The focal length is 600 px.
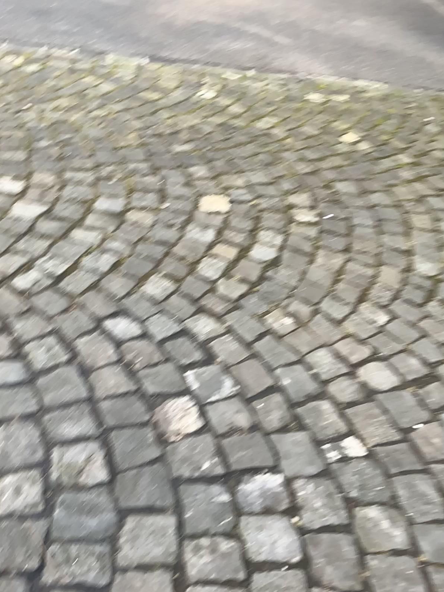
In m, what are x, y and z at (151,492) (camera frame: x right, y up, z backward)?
(-0.13, -0.36, -1.10)

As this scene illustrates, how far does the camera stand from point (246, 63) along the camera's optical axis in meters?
3.35

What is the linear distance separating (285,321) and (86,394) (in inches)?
22.4

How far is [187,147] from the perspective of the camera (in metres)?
2.34

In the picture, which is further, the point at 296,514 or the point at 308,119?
the point at 308,119

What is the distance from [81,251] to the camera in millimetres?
1684

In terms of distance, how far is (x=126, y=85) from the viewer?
2800 millimetres

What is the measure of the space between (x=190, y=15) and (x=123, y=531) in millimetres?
3736

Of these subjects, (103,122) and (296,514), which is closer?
(296,514)

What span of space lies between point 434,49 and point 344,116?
6.44 ft

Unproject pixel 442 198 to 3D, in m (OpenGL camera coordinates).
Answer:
(0.86, 0.38, -2.30)

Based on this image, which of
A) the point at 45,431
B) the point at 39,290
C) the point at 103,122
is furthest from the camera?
the point at 103,122

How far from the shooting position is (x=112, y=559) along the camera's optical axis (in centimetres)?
99

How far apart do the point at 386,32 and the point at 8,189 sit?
11.6ft

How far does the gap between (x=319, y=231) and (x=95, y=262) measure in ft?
2.48

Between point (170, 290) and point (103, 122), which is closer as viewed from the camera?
point (170, 290)

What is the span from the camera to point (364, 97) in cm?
323

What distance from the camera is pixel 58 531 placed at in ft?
3.32

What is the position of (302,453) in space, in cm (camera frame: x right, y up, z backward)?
(17, -32, -123)

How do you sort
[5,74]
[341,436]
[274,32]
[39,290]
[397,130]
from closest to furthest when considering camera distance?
[341,436], [39,290], [5,74], [397,130], [274,32]

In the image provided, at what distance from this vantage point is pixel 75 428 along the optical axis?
1188 millimetres

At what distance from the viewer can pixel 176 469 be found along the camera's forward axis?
1.16 metres

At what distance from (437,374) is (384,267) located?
1.48 feet
